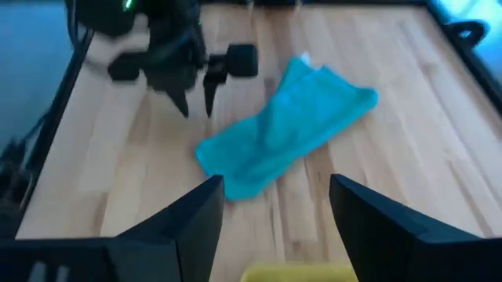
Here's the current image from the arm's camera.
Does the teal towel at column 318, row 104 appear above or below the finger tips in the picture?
above
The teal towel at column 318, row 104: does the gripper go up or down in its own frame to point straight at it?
down
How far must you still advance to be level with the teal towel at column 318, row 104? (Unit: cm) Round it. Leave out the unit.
32
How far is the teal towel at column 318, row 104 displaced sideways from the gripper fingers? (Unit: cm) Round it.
right 10
